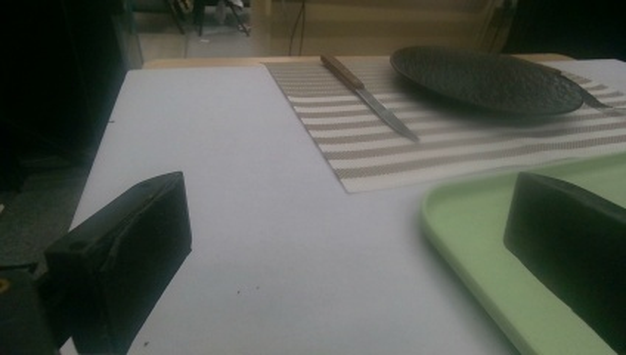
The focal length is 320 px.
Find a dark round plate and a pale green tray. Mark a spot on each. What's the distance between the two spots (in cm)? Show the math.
Dark round plate: pixel (487, 79), depth ≈ 40.4 cm
Pale green tray: pixel (471, 228), depth ≈ 19.0 cm
Gap across the image ≈ 20.1 cm
Depth gap = 40.4 − 19.0 = 21.4 cm
Distance = √(gap across the image² + depth gap²) = √(20.1² + 21.4²) = 29.4 cm
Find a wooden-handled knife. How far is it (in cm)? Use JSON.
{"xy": [369, 95], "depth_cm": 34.3}
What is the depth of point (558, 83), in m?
0.369
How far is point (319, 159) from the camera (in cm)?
23.7
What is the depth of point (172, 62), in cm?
42.4
